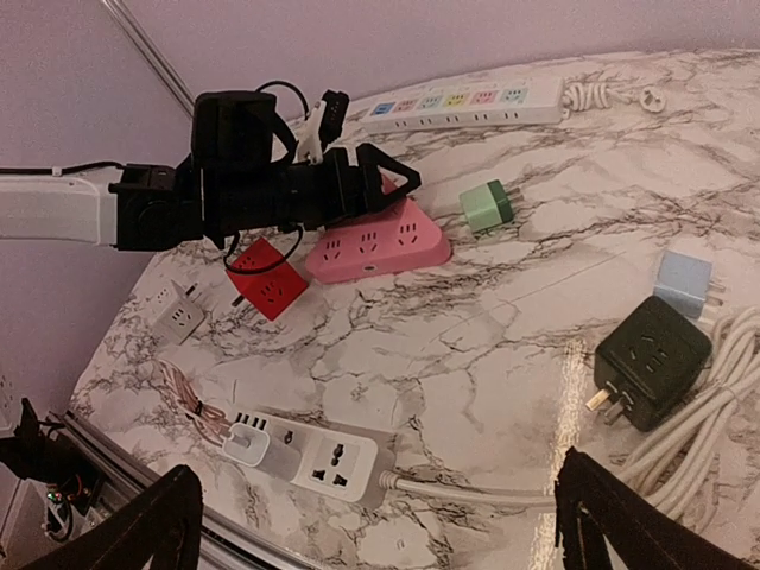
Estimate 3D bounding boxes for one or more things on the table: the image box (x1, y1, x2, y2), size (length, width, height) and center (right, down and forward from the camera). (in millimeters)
1. black power adapter: [587, 296, 711, 431], [69, 56, 58], [169, 58, 217] mm
2. green plug adapter: [460, 180, 514, 233], [45, 37, 28], [105, -74, 390] mm

